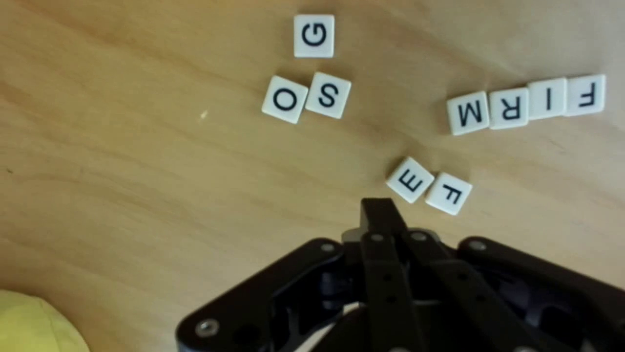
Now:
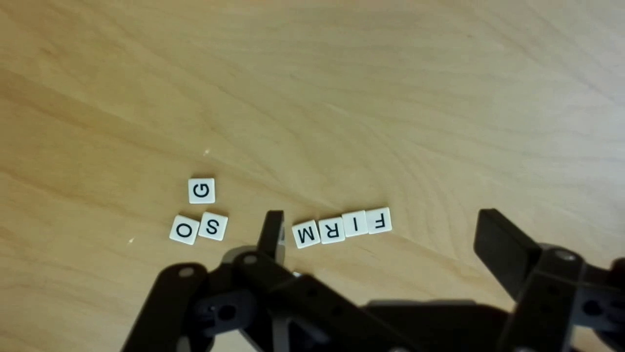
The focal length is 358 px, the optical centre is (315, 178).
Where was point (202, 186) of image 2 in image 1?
[316, 27]
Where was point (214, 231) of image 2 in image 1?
[330, 102]
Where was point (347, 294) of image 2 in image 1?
[515, 208]
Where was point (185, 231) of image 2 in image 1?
[287, 100]
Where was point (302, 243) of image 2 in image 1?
[462, 127]
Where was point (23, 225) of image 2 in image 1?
[44, 85]
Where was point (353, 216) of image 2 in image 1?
[547, 86]
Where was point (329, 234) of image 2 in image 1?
[505, 115]
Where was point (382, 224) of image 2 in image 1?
[590, 100]
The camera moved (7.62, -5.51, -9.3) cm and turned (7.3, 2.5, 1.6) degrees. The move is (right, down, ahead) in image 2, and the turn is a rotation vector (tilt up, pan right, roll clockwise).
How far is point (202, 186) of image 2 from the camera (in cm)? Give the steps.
In image 1: (316, 27)
Lens distortion: small
With the camera's turn undone = (316, 27) rotated by (-7.3, -2.5, -1.6) degrees = (297, 78)
Shift in y = 78 − 186 = -108 px
Pixels from centre = 78 − 178 = -100 px
Depth = (focal length × move down − pixels from centre × move ahead) ÷ shift = (358 × (-5.51) − (-100) × (-9.3)) ÷ (-108) = (-1972.58 − 930) ÷ (-108) = -2902.58 ÷ (-108) = 26.9 cm
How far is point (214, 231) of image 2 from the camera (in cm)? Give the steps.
In image 1: (330, 102)
Lens distortion: small
With the camera's turn undone = (330, 102) rotated by (-7.3, -2.5, -1.6) degrees = (313, 149)
Shift in x = 313 − 214 = 99 px
Pixels from centre = 313 − 315 = -2 px
Depth = (focal length × move right − pixels from centre × move ahead) ÷ shift = (358 × 7.62 − (-2) × (-9.3)) ÷ 99 = (2727.96 − 18.6) ÷ 99 = 2709.36 ÷ 99 = 27.4 cm
